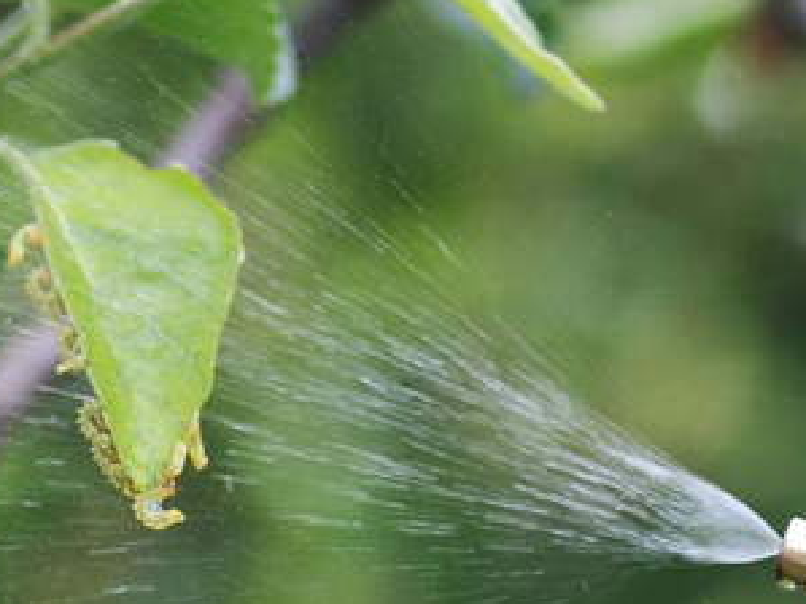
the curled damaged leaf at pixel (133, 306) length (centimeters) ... 5.0
